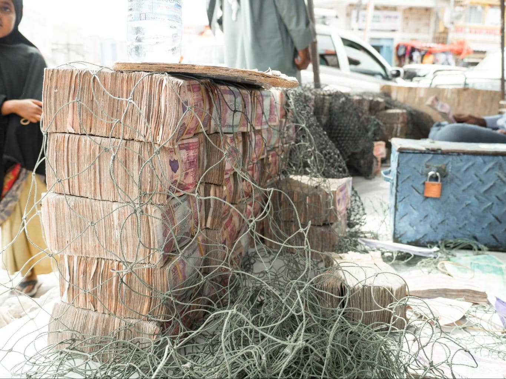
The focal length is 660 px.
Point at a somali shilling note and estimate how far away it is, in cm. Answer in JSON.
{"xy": [440, 108], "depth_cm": 228.8}
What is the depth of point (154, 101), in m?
1.36
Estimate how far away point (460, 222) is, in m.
1.87
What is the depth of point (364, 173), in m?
2.66
